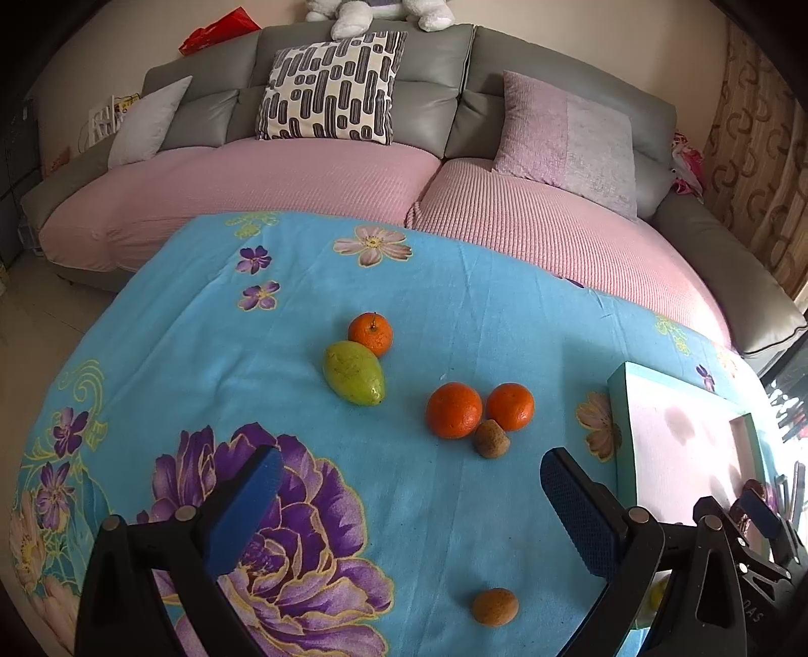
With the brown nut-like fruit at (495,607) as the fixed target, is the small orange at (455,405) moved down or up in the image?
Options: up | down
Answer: down
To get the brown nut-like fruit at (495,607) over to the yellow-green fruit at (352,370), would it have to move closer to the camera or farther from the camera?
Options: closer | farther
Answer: farther
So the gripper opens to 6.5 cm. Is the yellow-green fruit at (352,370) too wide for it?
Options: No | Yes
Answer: No
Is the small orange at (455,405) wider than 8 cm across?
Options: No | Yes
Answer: No
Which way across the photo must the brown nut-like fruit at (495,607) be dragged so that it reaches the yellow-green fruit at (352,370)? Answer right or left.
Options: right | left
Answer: left
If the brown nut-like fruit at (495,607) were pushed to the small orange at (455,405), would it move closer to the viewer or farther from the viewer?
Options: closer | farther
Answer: farther
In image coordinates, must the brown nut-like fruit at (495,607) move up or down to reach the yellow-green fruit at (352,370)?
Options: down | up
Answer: up
